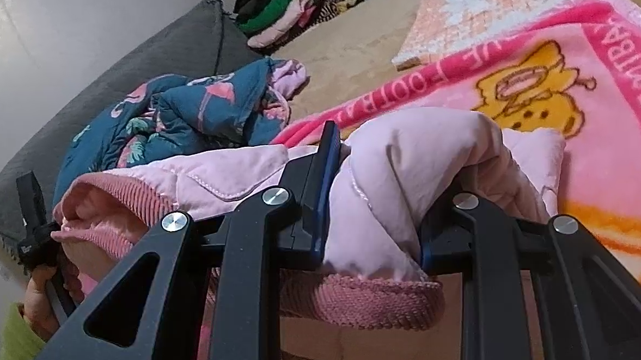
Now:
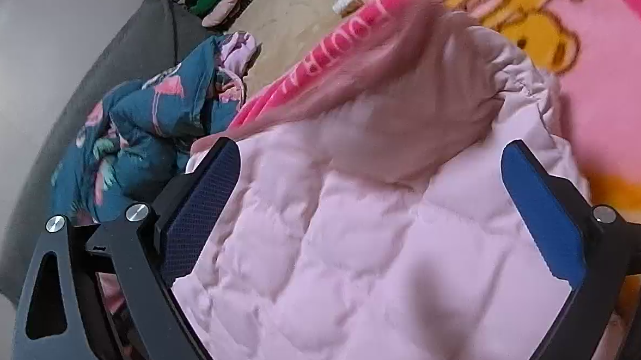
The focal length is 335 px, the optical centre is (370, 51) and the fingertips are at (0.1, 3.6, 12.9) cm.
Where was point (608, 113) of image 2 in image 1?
[595, 165]
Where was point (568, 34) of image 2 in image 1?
[578, 112]
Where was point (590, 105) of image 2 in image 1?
[584, 159]
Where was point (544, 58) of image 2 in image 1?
[559, 126]
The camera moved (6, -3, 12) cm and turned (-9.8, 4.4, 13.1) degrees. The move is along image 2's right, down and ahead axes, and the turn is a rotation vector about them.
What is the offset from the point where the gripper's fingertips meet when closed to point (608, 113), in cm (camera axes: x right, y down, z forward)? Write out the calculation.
Same point in image 1: (595, 165)
Lens distortion: too large to triangulate
Depth ≈ 20.7 cm
Right of the camera ≈ 18.2 cm
Down from the camera ≈ 4.8 cm
Offset = (right, down, depth) - fingertips = (18.2, 4.8, 20.7) - (0.1, 3.6, 12.9) = (18.1, 1.2, 7.8) cm
Would the fingertips close on that exact spot? no
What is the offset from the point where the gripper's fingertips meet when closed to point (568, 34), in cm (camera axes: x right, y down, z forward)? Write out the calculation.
Same point in image 1: (578, 112)
Lens distortion: too large to triangulate
Depth ≈ 27.6 cm
Right of the camera ≈ 18.7 cm
Down from the camera ≈ -1.6 cm
Offset = (right, down, depth) - fingertips = (18.7, -1.6, 27.6) - (0.1, 3.6, 12.9) = (18.6, -5.2, 14.7) cm
Would the fingertips close on that exact spot? no
